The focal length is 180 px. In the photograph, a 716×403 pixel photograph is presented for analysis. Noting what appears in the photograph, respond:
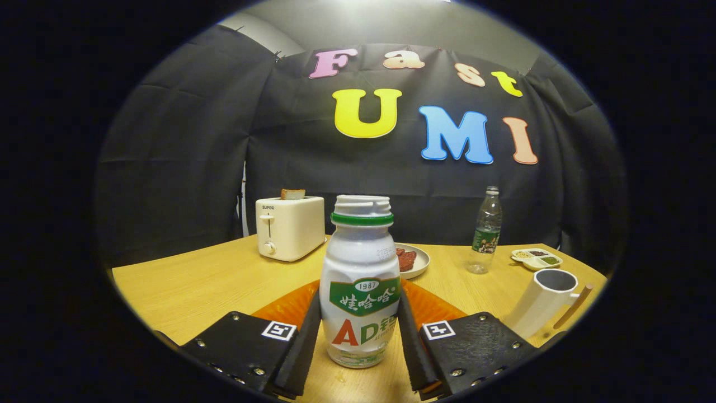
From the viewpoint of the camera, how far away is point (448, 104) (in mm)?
668

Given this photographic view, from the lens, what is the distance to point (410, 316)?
0.083 meters

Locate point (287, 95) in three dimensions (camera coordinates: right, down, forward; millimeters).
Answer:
(-437, -742, 795)

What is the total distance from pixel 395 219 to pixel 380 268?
0.673 metres

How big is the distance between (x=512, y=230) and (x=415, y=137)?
67.4 cm

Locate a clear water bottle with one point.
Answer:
(485, 232)

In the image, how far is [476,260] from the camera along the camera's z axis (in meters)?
0.362

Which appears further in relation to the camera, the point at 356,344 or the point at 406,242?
the point at 406,242

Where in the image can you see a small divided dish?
(536,258)

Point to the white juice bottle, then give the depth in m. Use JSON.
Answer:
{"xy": [361, 285], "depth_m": 0.093}

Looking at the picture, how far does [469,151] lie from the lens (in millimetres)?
675

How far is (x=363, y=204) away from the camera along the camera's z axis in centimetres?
10.0

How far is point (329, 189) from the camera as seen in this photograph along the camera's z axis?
0.796m

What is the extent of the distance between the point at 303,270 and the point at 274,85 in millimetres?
1226

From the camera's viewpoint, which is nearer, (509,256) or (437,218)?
(509,256)

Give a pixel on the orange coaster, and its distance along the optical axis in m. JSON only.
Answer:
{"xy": [430, 305], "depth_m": 0.092}

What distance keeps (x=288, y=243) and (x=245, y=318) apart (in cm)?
33.5

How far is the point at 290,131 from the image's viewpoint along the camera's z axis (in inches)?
31.60

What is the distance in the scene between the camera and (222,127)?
622 mm

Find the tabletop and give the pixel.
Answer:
(207, 280)

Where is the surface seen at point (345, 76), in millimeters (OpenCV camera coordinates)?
(-94, -822, 739)

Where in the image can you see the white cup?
(545,299)

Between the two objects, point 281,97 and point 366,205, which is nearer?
point 366,205
